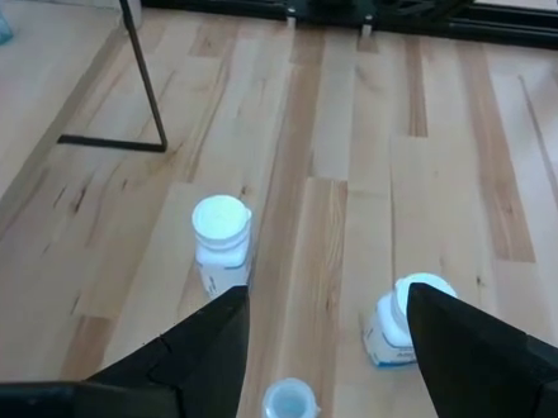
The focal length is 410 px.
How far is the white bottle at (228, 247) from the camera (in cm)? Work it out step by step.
Physical size ≈ 3.6 cm
Edges: (197, 247), (249, 247)
Apparent size = 249 - 197 = 52 px
Depth = focal length · physical size / apparent size = 410 · 3.6 / 52 = 28.4 cm
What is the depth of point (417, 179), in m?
0.427
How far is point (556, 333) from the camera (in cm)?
33.4
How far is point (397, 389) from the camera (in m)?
0.305
